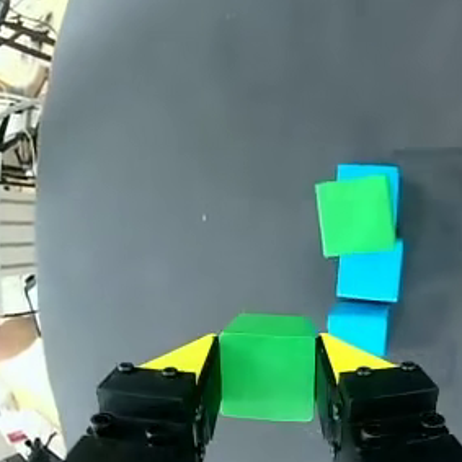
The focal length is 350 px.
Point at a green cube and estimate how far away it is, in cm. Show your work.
Location: (355, 209)
Edges: (351, 180), (361, 251)
Apparent size = sqrt((361 - 351)^2 + (251 - 180)^2) = 72 px
True size: about 2.8 cm
Depth = focal length * true size / apparent size = 350 * 2.8 / 72 = 13.6 cm
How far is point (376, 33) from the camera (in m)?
0.188
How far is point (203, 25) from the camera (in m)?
0.232
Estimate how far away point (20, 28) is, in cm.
93.6
